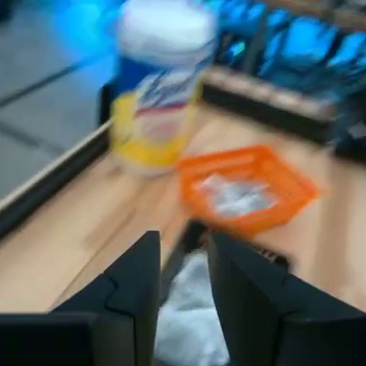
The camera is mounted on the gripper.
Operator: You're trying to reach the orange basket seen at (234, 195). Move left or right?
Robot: right
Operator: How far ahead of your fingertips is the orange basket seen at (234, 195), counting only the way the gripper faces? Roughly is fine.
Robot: 33 cm
